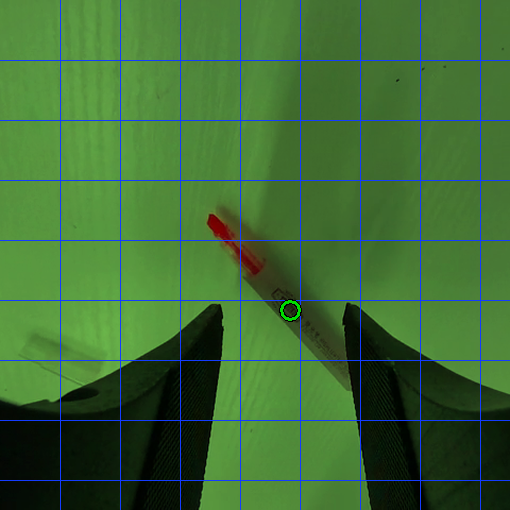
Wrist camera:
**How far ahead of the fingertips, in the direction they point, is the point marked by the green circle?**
0.9 centimetres.

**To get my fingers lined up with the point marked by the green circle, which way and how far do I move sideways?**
0.3 centimetres right.

